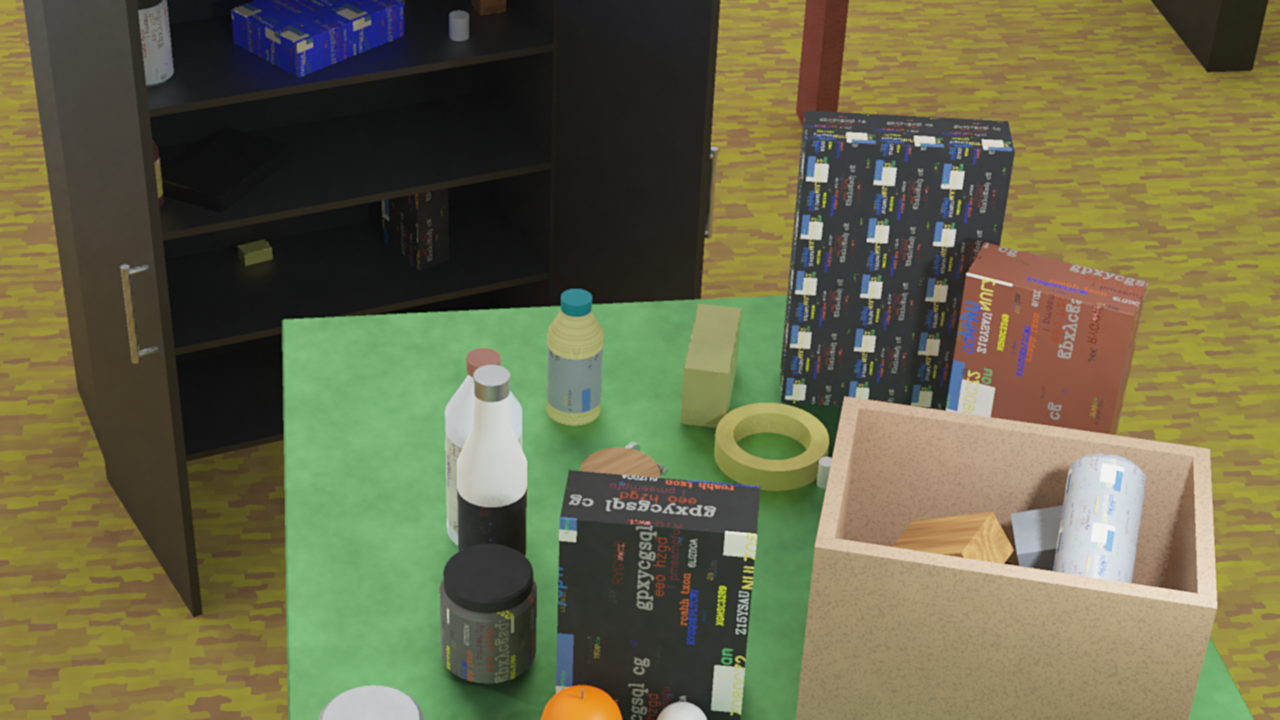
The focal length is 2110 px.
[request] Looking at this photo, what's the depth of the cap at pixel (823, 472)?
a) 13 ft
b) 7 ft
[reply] b)
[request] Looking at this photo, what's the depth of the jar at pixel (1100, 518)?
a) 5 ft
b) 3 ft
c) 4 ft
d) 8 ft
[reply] a)
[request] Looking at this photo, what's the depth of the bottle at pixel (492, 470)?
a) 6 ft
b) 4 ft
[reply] a)
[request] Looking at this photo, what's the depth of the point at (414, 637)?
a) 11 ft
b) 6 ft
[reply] b)
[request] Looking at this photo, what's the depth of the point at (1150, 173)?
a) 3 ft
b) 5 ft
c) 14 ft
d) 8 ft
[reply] c)
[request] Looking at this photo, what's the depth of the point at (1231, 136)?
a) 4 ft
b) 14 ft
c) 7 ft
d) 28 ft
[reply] b)
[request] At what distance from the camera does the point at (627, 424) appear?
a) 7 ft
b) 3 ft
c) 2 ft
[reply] a)
